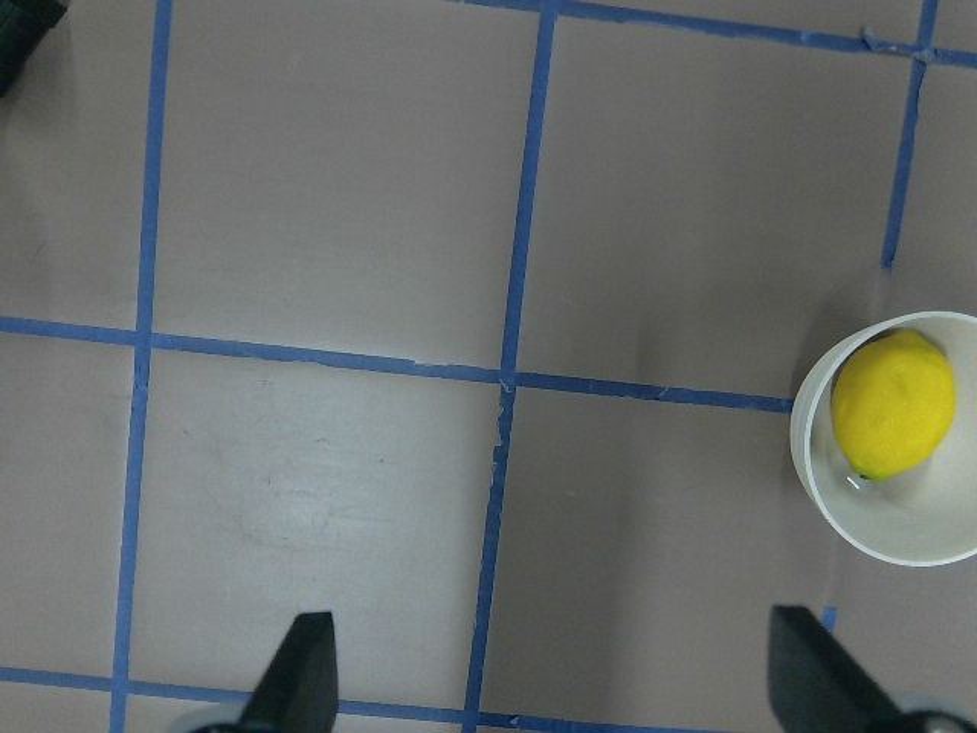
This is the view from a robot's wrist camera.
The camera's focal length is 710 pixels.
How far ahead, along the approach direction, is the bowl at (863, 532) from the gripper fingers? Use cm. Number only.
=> 27.2
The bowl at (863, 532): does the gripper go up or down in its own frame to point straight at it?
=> down
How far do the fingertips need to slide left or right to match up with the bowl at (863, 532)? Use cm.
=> right 21.4
